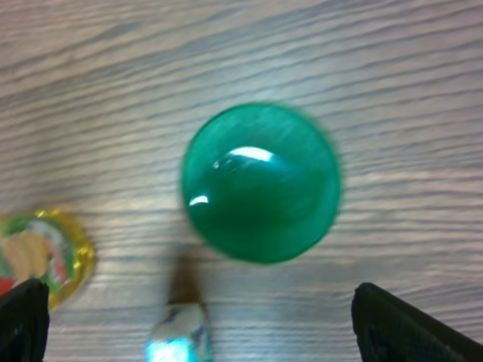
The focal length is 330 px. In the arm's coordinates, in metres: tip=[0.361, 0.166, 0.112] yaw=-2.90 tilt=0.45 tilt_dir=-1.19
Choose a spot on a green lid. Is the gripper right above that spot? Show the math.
Green lid: pixel (250, 164)
Spot straight below the gripper: (221, 235)
Gap right in the picture ≈ 0.013 m
Gap up in the picture ≈ 0.042 m
Picture right, in the arm's axes = (cos(yaw), sin(yaw)) = (cos(-2.90), sin(-2.90)) = (-0.971, -0.239)
Picture up, in the arm's axes = (-sin(yaw), cos(yaw)) = (0.239, -0.971)
Move = gap right × picture right + gap up × picture up = 0.013 × (-0.971, -0.239) + 0.042 × (0.239, -0.971) = (-0.003, -0.044) m
Goal = tip + move = (0.361, 0.166) + (-0.003, -0.044) = (0.358, 0.122) m
Length of the move = √((-0.003)² + (-0.044)²) = 0.044 m
Lined up (within 0.02 m)? 0.044 ≥ 0.02, so no
